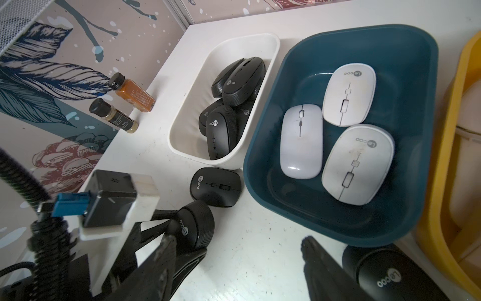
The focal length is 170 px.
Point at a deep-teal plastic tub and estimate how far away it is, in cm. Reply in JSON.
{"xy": [398, 49], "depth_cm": 20.5}
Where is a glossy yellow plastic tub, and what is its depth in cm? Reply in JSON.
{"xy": [438, 230], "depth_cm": 12.2}
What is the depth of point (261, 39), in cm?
31.5
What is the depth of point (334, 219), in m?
0.20
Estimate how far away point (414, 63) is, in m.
0.20
